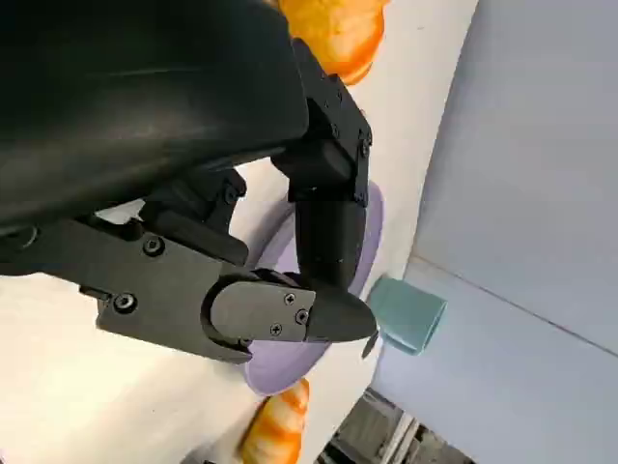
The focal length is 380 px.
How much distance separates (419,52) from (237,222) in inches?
10.28

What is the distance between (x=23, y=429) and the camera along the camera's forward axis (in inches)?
6.43

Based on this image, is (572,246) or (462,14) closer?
(462,14)

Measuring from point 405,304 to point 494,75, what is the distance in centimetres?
32.3

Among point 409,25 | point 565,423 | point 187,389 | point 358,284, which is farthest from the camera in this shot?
point 565,423

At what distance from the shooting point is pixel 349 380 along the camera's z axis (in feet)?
2.232

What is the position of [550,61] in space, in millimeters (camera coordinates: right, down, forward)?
(273, -199, 433)

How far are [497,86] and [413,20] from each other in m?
0.211

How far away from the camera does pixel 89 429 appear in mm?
196

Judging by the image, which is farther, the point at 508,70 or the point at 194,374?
the point at 508,70

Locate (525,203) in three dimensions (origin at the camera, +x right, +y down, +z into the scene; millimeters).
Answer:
(285, -41, 510)

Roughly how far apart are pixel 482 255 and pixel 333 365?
0.280 m

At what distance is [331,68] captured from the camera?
0.206m

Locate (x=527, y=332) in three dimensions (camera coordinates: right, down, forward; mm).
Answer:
(326, 151, 575)

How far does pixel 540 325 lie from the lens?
558mm

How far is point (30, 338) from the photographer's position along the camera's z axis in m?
0.150

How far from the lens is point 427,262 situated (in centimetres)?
65.6

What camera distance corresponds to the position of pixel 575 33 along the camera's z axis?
16.15 inches

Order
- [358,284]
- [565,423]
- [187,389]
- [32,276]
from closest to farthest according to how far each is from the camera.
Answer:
[32,276] < [187,389] < [358,284] < [565,423]

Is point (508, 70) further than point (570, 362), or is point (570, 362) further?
point (570, 362)

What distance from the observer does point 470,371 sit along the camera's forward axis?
67.7 cm

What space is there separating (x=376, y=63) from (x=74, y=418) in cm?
30.2

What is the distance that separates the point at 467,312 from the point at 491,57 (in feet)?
1.288
